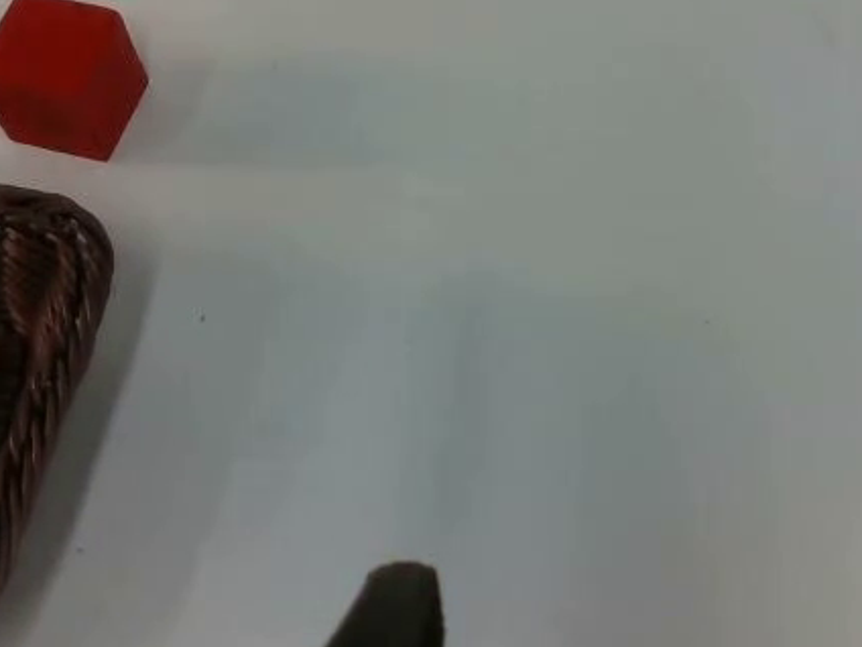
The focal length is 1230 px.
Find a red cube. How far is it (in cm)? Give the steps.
Pixel: (57, 74)
Endpoints: (44, 147), (78, 2)
Size in pixels = sqrt((78 - 44)**2 + (147 - 2)**2) = 149 px
Real size ~ 6.6 cm
Depth = focal length * real size / size in pixels = 1230 * 6.6 / 149 = 54.5 cm
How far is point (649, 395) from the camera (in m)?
0.50
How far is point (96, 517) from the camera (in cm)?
48.3
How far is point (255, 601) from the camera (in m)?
0.47
